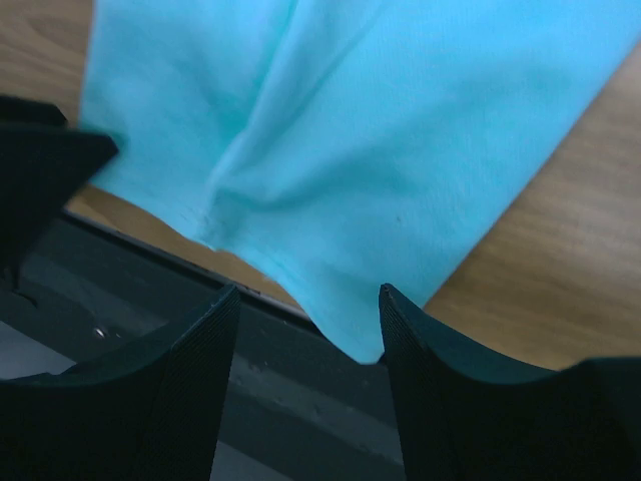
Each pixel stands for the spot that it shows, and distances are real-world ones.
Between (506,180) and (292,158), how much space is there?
0.303 ft

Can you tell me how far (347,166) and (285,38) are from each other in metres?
0.060

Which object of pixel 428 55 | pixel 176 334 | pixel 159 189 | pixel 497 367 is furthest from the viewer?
pixel 159 189

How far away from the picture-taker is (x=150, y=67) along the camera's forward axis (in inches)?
7.91

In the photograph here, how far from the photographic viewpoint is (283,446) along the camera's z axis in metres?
0.265

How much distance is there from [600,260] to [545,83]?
0.075 metres

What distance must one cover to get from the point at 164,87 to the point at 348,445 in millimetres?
232

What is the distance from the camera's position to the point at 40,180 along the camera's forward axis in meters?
0.171

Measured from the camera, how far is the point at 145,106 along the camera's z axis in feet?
0.679

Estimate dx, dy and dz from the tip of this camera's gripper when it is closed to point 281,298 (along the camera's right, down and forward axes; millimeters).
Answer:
(-17, 12, 75)

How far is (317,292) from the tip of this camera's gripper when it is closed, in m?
0.052

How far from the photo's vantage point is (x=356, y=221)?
0.605 feet

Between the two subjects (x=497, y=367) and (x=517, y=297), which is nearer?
(x=497, y=367)

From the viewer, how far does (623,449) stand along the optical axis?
0.108 ft

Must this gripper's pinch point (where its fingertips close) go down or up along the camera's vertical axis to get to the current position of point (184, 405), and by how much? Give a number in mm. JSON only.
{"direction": "down", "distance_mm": 18}

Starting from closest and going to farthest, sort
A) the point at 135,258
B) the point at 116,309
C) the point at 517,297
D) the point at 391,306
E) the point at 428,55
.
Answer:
the point at 391,306
the point at 428,55
the point at 517,297
the point at 135,258
the point at 116,309

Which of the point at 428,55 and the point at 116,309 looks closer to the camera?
the point at 428,55

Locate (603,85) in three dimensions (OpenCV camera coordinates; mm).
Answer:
(99, -56, 138)

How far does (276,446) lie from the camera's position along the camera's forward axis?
268 mm

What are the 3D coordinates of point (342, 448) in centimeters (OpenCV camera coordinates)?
(1.2, 13.0, 24.6)

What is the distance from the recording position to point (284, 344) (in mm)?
235

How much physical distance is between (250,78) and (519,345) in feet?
0.583

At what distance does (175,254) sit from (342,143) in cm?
12.9

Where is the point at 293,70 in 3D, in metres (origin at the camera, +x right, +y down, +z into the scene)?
(-0.013, -0.074, 0.168)

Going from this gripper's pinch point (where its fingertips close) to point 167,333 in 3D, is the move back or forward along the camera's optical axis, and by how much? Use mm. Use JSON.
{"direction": "back", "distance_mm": 50}

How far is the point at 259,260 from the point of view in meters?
0.209
